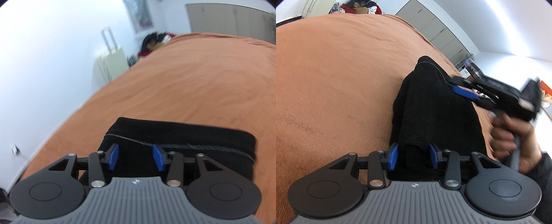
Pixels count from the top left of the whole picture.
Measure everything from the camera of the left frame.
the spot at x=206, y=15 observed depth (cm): 222.0
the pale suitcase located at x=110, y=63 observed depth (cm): 164.2
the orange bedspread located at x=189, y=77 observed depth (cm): 43.9
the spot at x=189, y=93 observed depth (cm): 37.1
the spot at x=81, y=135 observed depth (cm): 35.5
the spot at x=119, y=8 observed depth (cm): 167.8
